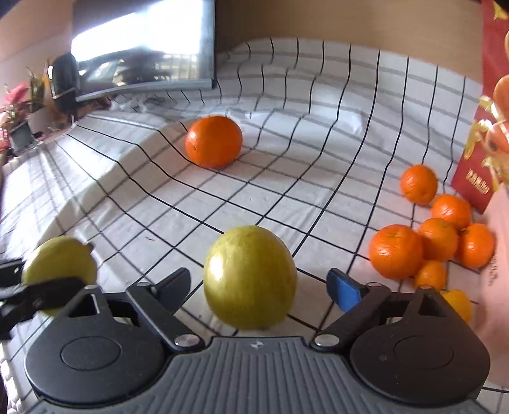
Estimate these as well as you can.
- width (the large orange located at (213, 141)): 7.3cm.
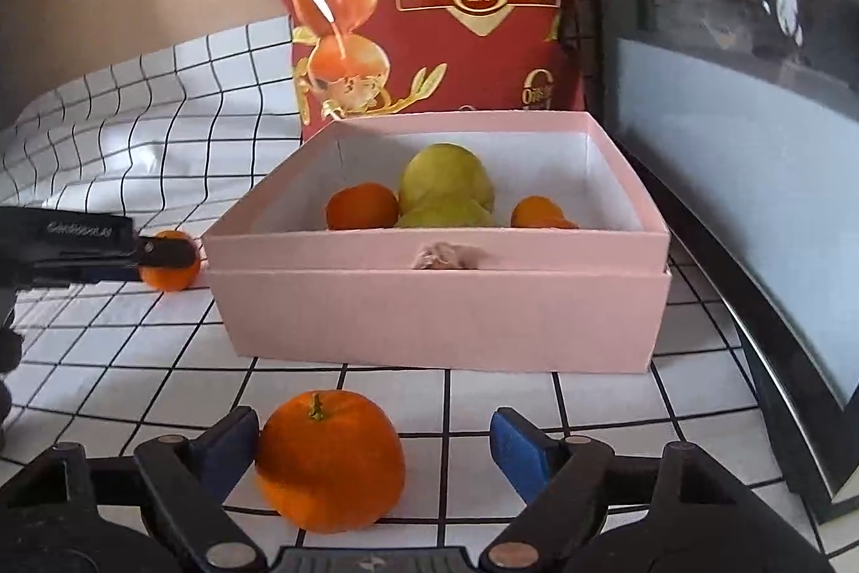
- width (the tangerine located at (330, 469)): 4.2cm.
